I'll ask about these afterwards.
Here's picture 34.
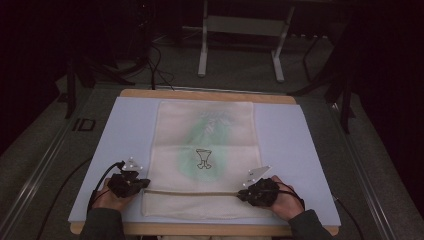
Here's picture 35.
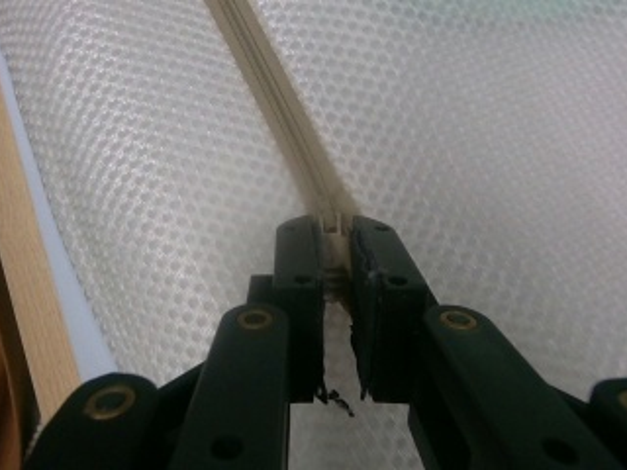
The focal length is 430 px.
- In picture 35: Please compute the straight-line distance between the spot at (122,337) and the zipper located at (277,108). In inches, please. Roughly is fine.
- Approx. 3 inches
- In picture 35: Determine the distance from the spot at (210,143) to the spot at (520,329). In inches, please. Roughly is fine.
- Approx. 4 inches
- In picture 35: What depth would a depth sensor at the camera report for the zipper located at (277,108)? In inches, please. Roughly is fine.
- Approx. 5 inches
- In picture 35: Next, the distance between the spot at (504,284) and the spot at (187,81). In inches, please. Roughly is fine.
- Approx. 4 inches
